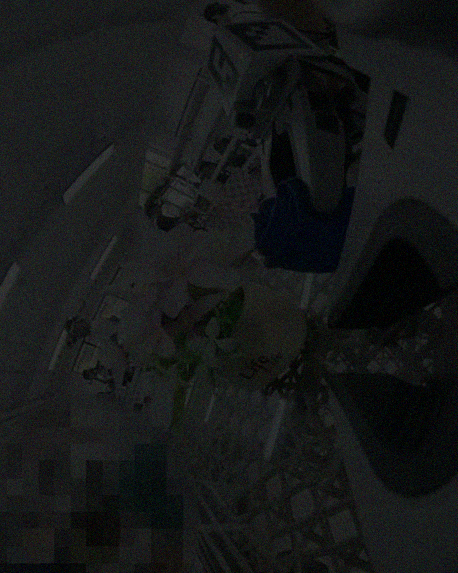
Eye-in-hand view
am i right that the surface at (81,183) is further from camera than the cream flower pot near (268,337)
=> Yes.
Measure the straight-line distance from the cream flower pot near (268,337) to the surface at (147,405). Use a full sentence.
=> Between the cream flower pot near (268,337) and the surface at (147,405), the distance is 1.75 m.
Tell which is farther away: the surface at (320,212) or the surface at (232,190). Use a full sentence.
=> In terms of distance to the camera, between the surface at (320,212) and the surface at (232,190) the larger belongs to the surface at (232,190).
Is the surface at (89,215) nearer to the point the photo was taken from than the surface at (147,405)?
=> No.
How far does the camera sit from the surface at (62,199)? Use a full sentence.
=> From the viewpoint of this photo, the surface at (62,199) is 2.28 m away.
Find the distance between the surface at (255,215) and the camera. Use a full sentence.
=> The distance between the lens and the surface at (255,215) is 0.18 m.
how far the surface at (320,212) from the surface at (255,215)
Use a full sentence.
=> The actual distance between the surface at (320,212) and the surface at (255,215) is close to 0.05 m.
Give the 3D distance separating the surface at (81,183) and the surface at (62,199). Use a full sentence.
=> In the real scene, the surface at (81,183) and the surface at (62,199) are separated by 0.36 m, point to point.
